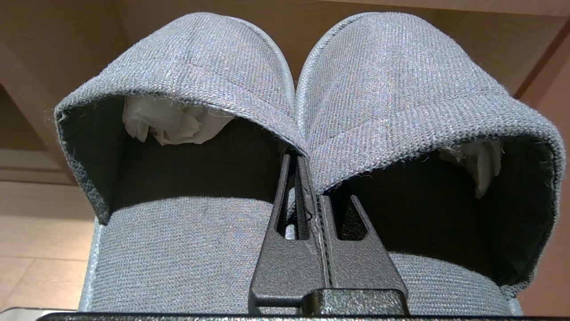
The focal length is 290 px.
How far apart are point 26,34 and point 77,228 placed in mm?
518

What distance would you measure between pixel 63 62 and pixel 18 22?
14.1cm

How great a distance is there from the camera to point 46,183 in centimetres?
93.3

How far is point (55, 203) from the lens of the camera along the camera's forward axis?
0.884 m

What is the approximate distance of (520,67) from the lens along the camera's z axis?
64.6 cm

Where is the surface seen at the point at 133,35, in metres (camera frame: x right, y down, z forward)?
(-0.565, -0.476, 1.059)

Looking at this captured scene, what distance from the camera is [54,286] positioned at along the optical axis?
71.8 cm

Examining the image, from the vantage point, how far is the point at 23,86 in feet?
2.273

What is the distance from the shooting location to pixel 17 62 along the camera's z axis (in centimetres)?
67.8

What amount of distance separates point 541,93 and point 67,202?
4.217ft

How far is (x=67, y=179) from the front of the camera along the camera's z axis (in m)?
0.918

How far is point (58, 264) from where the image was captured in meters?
0.756

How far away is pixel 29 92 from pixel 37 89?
23 mm

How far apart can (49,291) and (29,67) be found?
0.560m

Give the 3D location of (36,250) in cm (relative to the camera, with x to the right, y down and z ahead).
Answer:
(-68.2, 23.7, 78.1)

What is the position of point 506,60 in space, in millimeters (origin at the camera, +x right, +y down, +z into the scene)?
(532, -248, 683)

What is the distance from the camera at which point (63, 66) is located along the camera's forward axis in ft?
2.649
